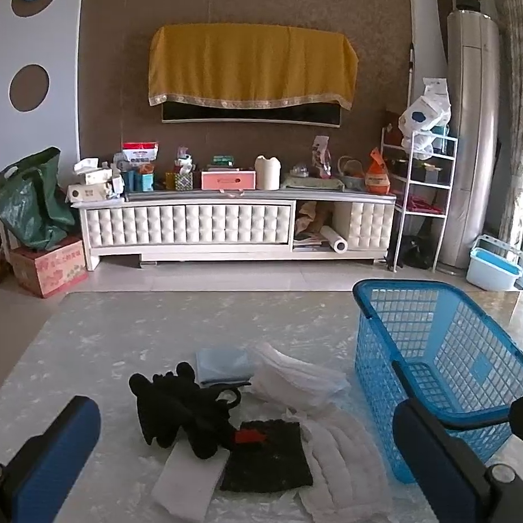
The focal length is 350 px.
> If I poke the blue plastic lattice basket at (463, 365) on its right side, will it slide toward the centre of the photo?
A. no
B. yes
B.
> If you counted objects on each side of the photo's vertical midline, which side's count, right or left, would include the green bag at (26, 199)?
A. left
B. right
A.
